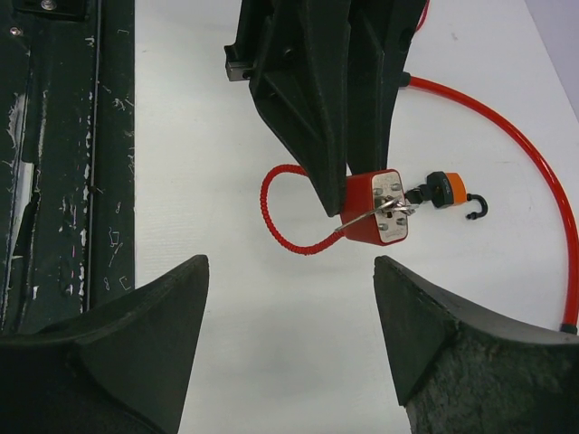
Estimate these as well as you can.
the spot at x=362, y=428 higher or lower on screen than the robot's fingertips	lower
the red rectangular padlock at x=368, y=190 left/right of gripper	right
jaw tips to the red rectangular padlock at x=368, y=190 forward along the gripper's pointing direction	29 mm
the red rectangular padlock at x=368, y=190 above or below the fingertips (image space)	above
